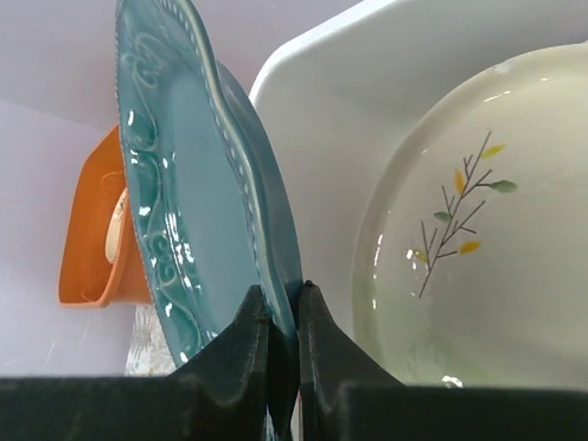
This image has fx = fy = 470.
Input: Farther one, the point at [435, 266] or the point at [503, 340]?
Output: The point at [435, 266].
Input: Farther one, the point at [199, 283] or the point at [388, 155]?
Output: The point at [388, 155].
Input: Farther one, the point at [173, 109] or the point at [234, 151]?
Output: The point at [173, 109].
